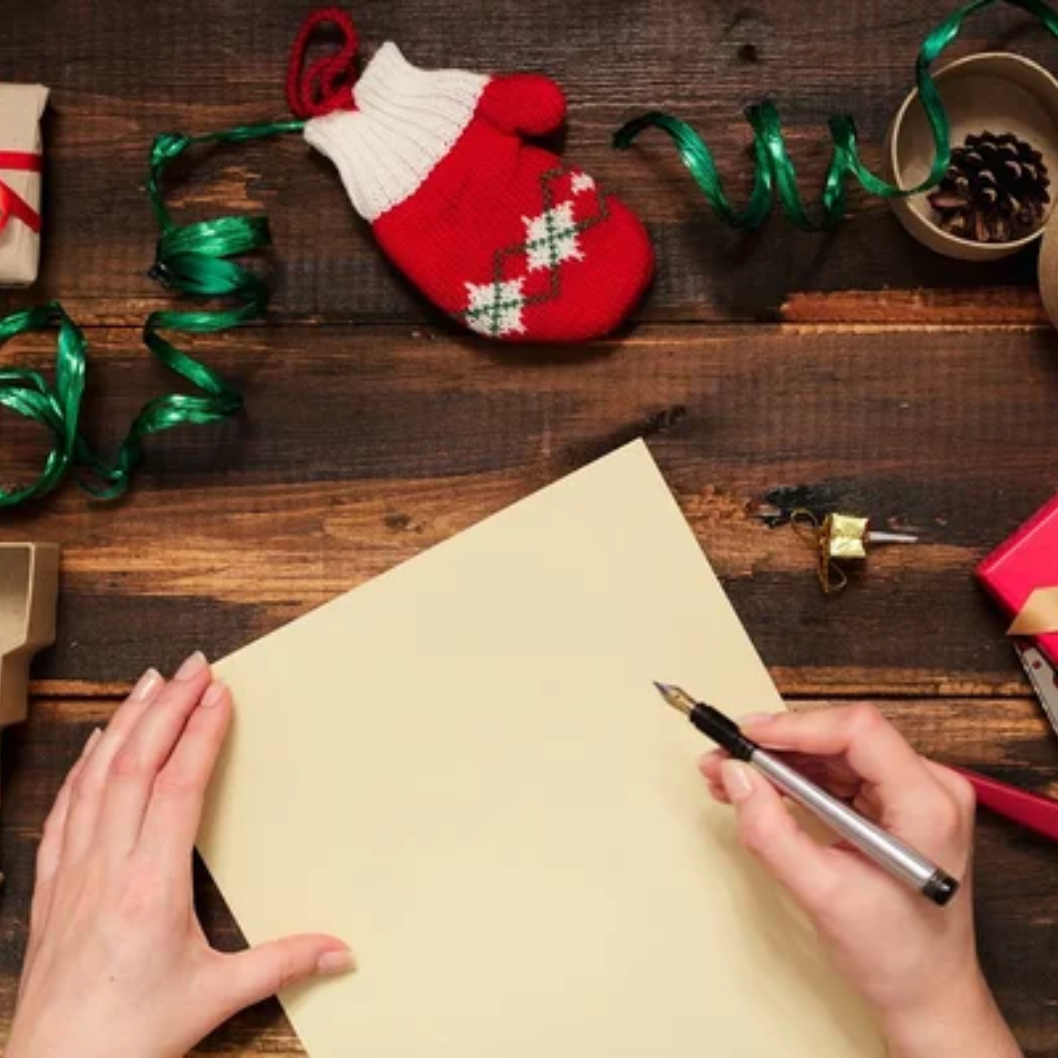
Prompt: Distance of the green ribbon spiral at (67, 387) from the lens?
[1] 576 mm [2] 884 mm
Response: [2]

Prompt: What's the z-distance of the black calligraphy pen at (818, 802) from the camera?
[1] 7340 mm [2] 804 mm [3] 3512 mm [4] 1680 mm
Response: [2]

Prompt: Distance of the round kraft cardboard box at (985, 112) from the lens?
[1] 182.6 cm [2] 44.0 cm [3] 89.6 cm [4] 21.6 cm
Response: [3]

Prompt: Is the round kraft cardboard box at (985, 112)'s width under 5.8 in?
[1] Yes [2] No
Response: [1]

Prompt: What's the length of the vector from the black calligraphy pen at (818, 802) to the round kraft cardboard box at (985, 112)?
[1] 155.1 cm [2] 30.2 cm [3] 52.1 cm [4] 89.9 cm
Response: [2]

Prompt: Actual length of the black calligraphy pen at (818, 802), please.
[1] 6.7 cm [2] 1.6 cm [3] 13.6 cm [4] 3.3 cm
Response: [3]

